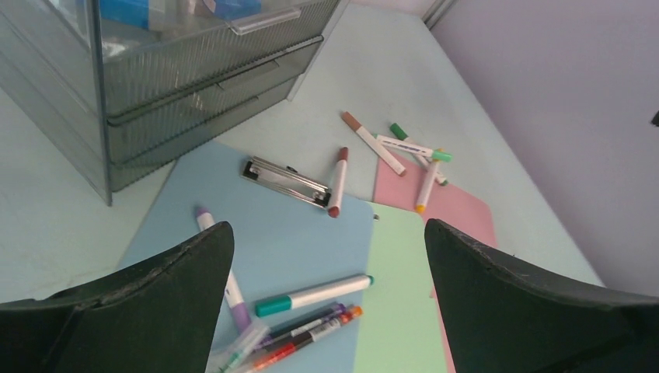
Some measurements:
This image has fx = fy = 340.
**Suppose someone pokes the purple marker near (204, 217) so it slides right in the picture; does it go away from the centre or toward the centre of the frame?**
Toward the centre

**Turn the picture a quarter turn counterclockwise: would the teal-capped marker near (326, 291) be below or above the purple marker near (204, 217)?**
Above

